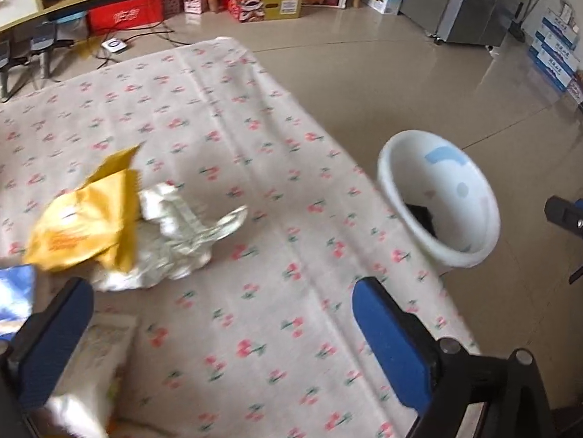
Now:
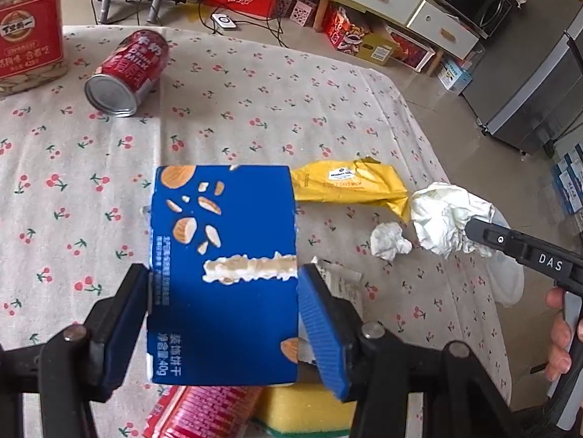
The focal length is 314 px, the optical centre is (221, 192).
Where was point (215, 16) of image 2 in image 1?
[105, 43]
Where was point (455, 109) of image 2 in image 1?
[399, 30]
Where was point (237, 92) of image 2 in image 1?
[23, 154]
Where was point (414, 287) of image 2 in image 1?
[234, 315]
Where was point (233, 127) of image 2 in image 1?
[14, 194]
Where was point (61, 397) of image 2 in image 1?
on the gripper
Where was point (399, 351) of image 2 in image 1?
on the gripper
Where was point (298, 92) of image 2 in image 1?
[87, 120]
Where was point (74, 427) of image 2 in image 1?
on the gripper
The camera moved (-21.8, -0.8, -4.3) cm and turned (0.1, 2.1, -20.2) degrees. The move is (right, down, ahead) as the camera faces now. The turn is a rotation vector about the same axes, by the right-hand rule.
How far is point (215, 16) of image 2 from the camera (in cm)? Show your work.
Same point in image 1: (105, 43)
Lens distortion: too large to triangulate
Estimated depth ≈ 100.1 cm
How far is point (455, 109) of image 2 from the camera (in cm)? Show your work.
Same point in image 1: (399, 30)
Lens distortion: too large to triangulate
Estimated depth ≈ 127.5 cm
